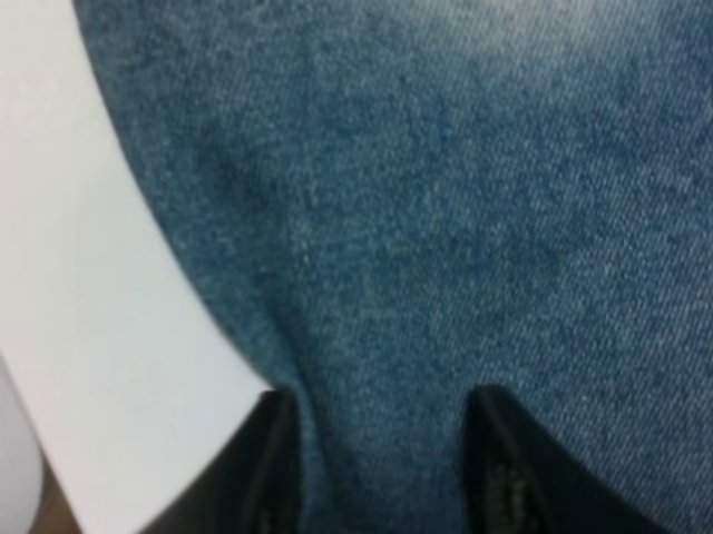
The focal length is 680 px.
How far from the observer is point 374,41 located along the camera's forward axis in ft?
0.347

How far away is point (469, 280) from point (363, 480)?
0.132 ft

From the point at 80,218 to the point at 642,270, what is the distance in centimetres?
9.4

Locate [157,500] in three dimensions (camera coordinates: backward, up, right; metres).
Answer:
(-0.124, -0.042, -0.037)

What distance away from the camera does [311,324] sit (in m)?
0.114

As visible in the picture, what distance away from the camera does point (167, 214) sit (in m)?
0.114

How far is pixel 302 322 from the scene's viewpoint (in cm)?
11.4

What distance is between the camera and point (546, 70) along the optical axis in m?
0.108

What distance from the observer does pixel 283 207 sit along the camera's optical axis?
110 mm

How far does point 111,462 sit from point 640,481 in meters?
0.095

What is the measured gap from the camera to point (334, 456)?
0.120 metres

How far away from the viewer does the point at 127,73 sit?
0.109m

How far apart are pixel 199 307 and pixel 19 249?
3.1cm

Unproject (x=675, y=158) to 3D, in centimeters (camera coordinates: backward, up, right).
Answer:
(-11.2, 1.8, 5.2)

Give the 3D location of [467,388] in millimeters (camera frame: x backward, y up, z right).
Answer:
(-117, -21, 18)

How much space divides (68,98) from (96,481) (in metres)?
0.067

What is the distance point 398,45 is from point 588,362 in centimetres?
6.2

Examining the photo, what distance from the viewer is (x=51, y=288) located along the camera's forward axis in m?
0.116
